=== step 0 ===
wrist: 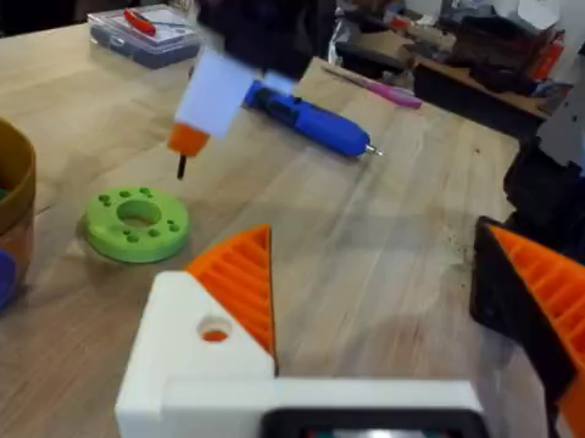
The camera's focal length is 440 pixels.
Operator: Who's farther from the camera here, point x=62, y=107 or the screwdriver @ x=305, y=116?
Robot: screwdriver @ x=305, y=116
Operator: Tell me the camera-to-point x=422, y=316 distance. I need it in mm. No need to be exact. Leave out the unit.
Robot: 417
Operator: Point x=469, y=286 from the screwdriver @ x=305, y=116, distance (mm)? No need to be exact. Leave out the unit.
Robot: 308
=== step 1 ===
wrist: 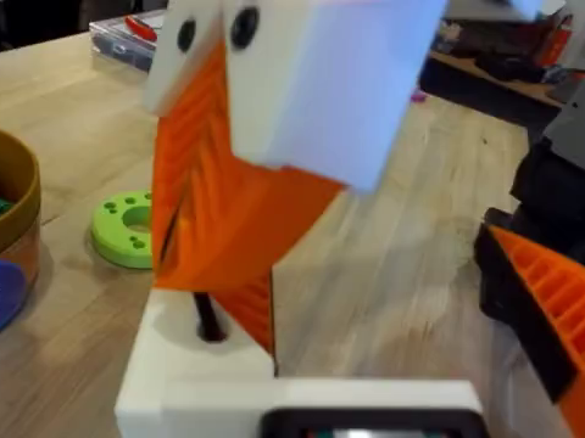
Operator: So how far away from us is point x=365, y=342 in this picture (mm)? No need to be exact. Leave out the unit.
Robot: 366
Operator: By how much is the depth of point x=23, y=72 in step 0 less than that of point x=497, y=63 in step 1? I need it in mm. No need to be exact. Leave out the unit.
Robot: 1303
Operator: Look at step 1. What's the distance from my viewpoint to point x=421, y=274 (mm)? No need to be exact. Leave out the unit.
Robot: 454
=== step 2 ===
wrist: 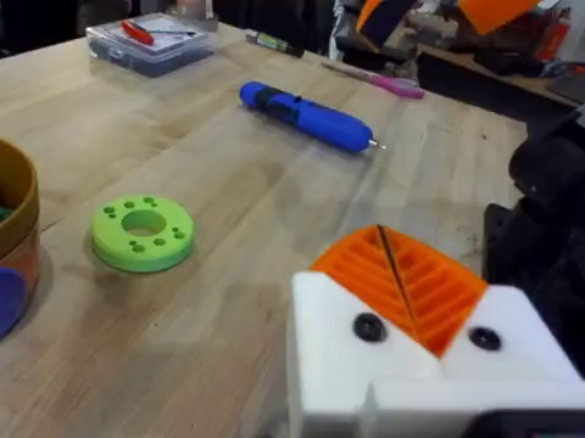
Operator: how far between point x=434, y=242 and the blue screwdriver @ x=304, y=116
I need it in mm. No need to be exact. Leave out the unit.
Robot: 251
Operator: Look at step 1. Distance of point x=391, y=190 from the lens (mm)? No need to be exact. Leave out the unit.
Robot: 576
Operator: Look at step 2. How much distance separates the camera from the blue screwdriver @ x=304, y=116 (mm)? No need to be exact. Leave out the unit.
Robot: 620
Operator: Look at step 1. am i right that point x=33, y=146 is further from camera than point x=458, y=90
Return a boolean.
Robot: false
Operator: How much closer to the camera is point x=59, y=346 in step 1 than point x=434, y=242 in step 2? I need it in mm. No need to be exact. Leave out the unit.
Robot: 207
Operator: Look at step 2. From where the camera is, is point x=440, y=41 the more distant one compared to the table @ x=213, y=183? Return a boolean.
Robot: true
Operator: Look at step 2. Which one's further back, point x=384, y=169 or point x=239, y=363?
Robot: point x=384, y=169
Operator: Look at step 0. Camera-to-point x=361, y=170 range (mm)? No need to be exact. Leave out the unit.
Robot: 612
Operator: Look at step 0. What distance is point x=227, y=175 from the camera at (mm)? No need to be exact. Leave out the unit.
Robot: 508
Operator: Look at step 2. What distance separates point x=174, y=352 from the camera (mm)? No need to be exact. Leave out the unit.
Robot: 315
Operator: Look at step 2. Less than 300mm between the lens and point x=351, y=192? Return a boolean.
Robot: false
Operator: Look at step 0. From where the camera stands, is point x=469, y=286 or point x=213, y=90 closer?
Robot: point x=213, y=90
